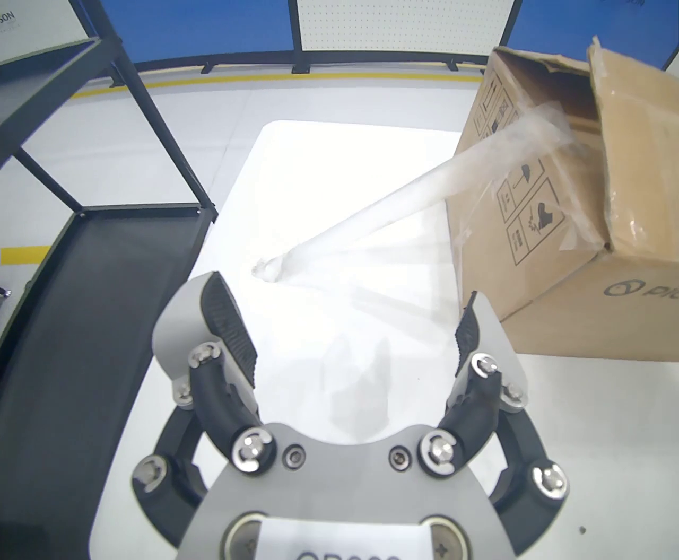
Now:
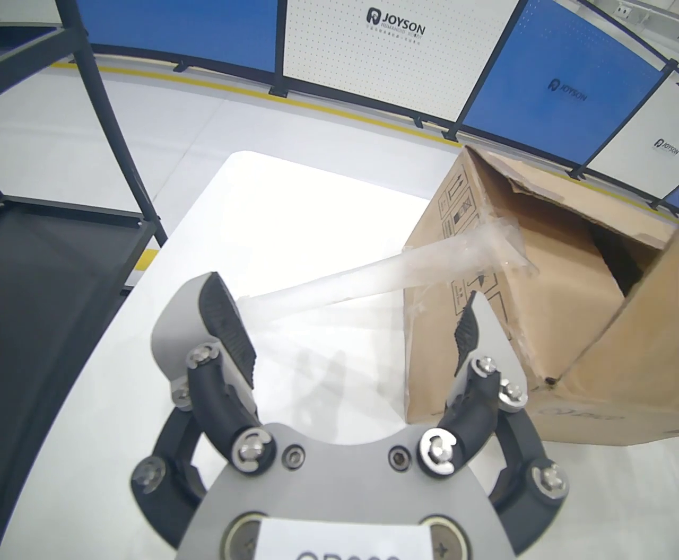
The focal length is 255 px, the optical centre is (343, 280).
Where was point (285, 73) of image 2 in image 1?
[304, 47]
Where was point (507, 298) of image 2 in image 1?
[557, 179]
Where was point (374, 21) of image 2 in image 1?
out of view
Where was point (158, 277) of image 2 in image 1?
[219, 241]
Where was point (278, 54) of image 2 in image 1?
[294, 29]
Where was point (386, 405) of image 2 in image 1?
[441, 332]
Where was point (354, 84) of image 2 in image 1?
[376, 40]
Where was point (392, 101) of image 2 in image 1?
[420, 49]
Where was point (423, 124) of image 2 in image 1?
[458, 66]
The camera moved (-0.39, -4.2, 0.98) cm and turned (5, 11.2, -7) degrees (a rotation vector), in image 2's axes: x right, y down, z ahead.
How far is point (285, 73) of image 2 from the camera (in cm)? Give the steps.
In image 1: (304, 47)
Lens distortion: too large to triangulate
Estimated depth ≈ 184.8 cm
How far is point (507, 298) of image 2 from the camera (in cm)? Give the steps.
In image 1: (557, 179)
Lens distortion: too large to triangulate
Estimated depth ≈ 15.2 cm
